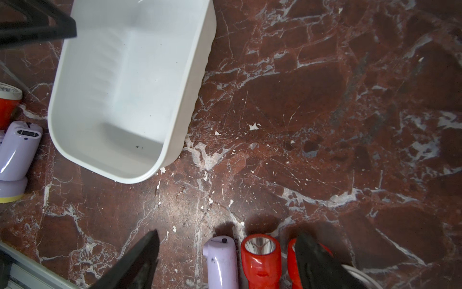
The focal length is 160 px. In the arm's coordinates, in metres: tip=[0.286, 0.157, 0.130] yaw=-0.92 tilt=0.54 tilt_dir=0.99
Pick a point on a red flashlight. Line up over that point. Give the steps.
Red flashlight: pixel (260, 248)
Where the gripper would land: (244, 189)
Gap right in the image ≈ 0.020 m
Gap up in the image ≈ -0.059 m
Image right, in the arm's axes = (cos(yaw), sin(yaw)) = (cos(-0.92), sin(-0.92)) = (0.606, -0.796)
Image up, in the arm's axes = (-sin(yaw), cos(yaw)) = (0.796, 0.606)
Move = gap right · image right + gap up · image up = 0.020 · (0.606, -0.796) + (-0.059) · (0.796, 0.606) = (-0.035, -0.052) m
Goal = tip + move = (0.286, 0.157) + (-0.035, -0.052) = (0.251, 0.105) m
Distance to move = √((-0.035)² + (-0.052)²) = 0.063 m
Lined up to begin with (within 0.02 m)? 0.063 ≥ 0.02, so no
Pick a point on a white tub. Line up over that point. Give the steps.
White tub: pixel (133, 61)
Where the gripper would land: (244, 189)
Gap right in the image ≈ -0.168 m
Gap up in the image ≈ 0.174 m
Image right, in the arm's axes = (cos(yaw), sin(yaw)) = (cos(-0.92), sin(-0.92)) = (0.606, -0.796)
Image up, in the arm's axes = (-sin(yaw), cos(yaw)) = (0.796, 0.606)
Move = gap right · image right + gap up · image up = -0.168 · (0.606, -0.796) + 0.174 · (0.796, 0.606) = (0.037, 0.239) m
Goal = tip + move = (0.286, 0.157) + (0.037, 0.239) = (0.323, 0.396) m
Distance to move = √(0.037² + 0.239²) = 0.242 m
Lined up to begin with (within 0.02 m)? 0.242 ≥ 0.02, so no
